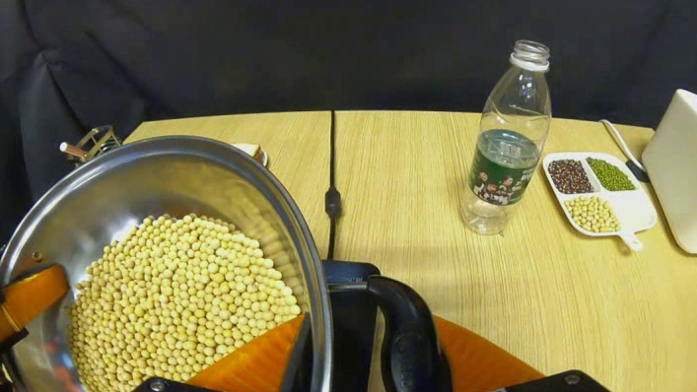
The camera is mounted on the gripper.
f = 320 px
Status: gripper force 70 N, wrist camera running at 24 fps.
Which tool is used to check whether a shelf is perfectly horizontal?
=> A spirit level is used to check whether a shelf is horizontal.
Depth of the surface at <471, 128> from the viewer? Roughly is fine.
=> 470 millimetres
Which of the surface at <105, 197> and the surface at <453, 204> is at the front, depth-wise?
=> the surface at <105, 197>
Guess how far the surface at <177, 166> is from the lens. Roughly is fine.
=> 184 millimetres
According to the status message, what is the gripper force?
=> The gripper force is 70 N.
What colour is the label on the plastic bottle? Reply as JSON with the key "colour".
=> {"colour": "green"}
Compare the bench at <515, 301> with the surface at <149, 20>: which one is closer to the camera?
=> the bench at <515, 301>
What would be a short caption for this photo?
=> Metal pan of yellow beans on table
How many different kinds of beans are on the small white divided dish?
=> Three kinds
